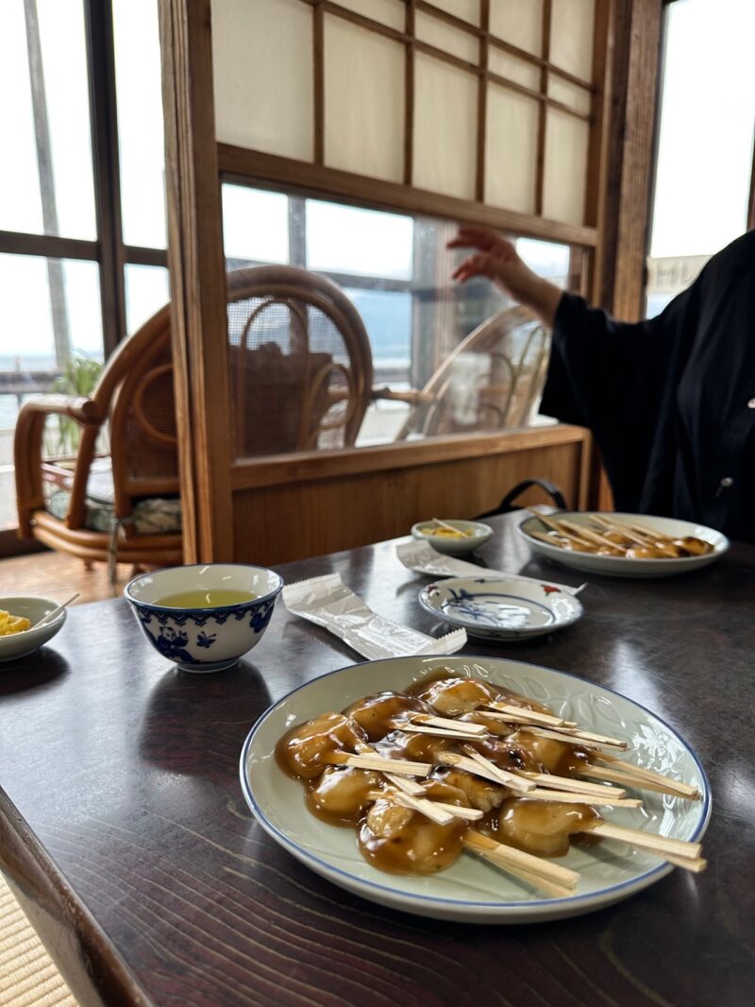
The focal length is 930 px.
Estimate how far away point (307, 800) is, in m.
0.452
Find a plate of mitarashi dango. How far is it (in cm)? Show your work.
Location: (478, 790)
Opposite edges: (240, 765), (707, 813)
Apparent span = √((707 - 240)² + (813 - 765)²) = 469 px
Physical span ≈ 22.4 cm
Depth = focal length × physical span / apparent span = 930 × 22.4 / 469 = 44.4 cm
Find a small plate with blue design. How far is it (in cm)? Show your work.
Location: (500, 605)
Opposite edges: (420, 599), (581, 613)
Apparent span = √((581 - 420)² + (613 - 599)²) = 162 px
Physical span ≈ 12.7 cm
Depth = focal length × physical span / apparent span = 930 × 12.7 / 162 = 72.9 cm
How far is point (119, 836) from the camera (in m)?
0.452
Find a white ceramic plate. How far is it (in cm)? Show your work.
Location: (473, 874)
Opposite edges: (243, 781), (707, 813)
Apparent span = √((707 - 243)² + (813 - 781)²) = 465 px
Physical span ≈ 21.9 cm
Depth = focal length × physical span / apparent span = 930 × 21.9 / 465 = 43.8 cm
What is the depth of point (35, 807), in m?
0.472
